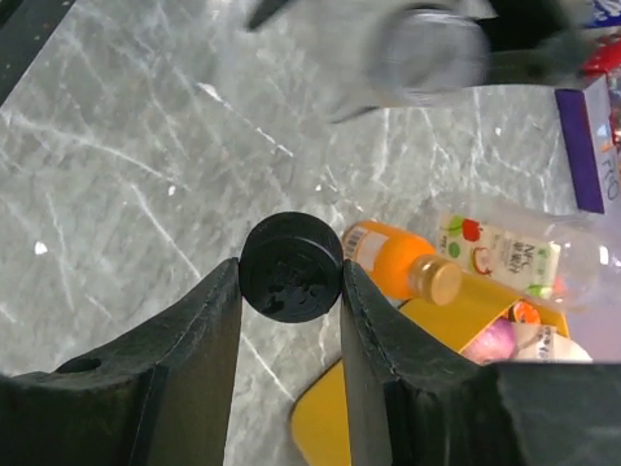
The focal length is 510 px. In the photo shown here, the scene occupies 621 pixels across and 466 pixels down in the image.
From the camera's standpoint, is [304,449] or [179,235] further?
[304,449]

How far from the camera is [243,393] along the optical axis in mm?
501

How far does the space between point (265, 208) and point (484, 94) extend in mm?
301

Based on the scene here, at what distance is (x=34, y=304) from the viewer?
0.383 metres

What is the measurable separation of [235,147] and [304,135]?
0.069m

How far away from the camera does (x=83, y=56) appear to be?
0.362 meters

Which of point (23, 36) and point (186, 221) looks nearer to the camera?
point (23, 36)

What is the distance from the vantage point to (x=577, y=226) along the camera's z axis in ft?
1.468

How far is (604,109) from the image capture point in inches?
25.44

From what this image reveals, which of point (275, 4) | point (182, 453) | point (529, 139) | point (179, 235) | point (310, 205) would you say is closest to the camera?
point (182, 453)

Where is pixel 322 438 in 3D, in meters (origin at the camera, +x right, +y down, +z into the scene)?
(0.011, 0.187, 0.474)

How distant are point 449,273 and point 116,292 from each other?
0.909 feet

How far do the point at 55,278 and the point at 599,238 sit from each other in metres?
0.446

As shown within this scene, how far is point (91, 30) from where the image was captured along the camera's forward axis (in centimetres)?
36.0

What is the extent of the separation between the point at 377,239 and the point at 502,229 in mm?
119

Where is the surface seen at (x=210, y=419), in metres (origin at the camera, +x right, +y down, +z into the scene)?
(-0.019, 0.035, 0.096)

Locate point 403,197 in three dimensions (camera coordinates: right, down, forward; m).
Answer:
(0.101, -0.038, 0.553)

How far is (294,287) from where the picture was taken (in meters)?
0.145

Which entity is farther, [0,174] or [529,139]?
[529,139]

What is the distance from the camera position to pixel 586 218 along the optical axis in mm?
749

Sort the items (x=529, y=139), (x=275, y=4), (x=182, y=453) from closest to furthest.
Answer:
(x=182, y=453)
(x=275, y=4)
(x=529, y=139)

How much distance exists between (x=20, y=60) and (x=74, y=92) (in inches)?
1.57

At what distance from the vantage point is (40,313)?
15.25 inches
